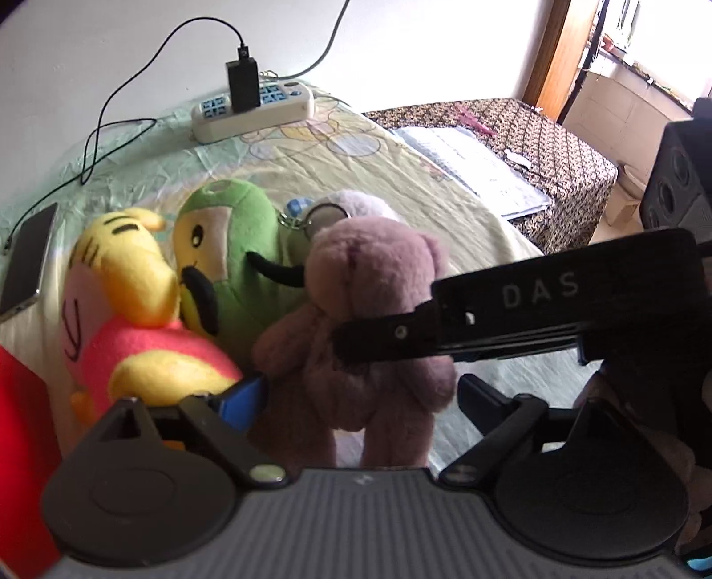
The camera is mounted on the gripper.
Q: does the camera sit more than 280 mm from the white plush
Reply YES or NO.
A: NO
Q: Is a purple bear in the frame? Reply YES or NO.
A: YES
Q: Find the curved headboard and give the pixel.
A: I can't find the curved headboard in this picture.
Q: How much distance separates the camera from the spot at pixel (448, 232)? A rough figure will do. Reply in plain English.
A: Around 299 mm.
